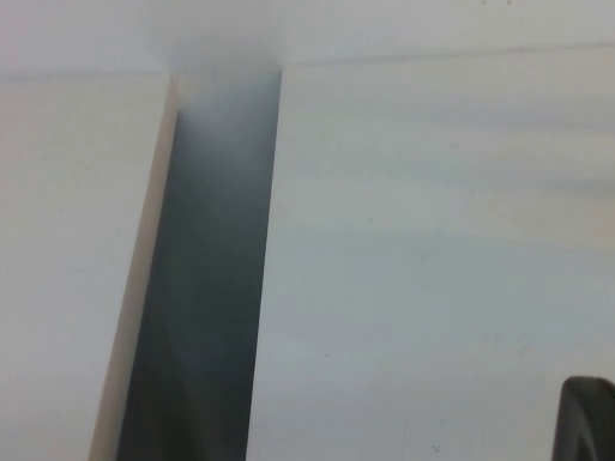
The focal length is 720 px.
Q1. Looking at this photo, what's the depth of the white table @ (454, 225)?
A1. 42.6 centimetres

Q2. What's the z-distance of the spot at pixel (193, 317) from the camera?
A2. 78.6 centimetres

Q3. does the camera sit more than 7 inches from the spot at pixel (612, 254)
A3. Yes

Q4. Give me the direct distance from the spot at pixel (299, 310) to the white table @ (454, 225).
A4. 11.2 centimetres

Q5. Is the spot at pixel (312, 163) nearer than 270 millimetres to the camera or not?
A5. No

